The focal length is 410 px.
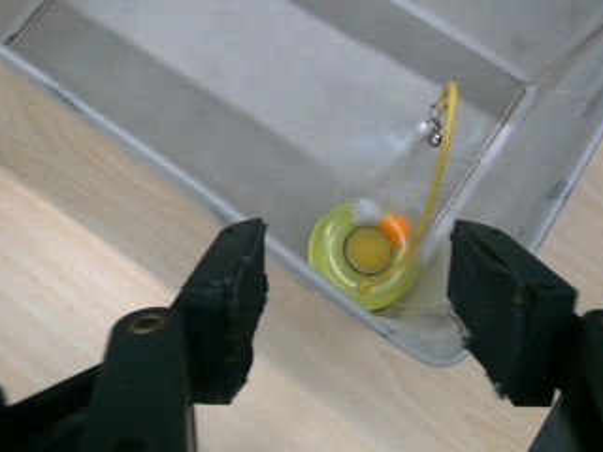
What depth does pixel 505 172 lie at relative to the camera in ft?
0.937

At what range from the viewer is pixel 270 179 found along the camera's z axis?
1.239 feet

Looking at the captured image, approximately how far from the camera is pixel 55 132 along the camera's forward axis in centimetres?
40.9

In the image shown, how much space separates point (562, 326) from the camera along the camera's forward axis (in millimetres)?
70

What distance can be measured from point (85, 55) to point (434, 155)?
35.3cm

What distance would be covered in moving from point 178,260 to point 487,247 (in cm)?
33.0

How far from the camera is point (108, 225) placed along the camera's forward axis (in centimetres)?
39.0

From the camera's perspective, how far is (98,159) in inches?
15.78

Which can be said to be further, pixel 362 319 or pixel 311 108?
pixel 311 108

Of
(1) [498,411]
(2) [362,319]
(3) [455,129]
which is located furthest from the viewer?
(3) [455,129]

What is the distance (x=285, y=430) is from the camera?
349 mm

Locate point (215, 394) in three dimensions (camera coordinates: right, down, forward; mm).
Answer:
(-17, 33, 81)

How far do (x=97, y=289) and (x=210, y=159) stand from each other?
157 mm

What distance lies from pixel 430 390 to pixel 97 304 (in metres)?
0.305

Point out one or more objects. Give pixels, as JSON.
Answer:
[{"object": "yellow-green ring toy", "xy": [366, 253]}, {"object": "thin yellow cord", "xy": [440, 179]}]

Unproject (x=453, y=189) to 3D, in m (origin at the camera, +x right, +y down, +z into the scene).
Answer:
(0.138, -0.033, 0.365)

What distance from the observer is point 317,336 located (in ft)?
1.176

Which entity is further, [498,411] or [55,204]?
[55,204]
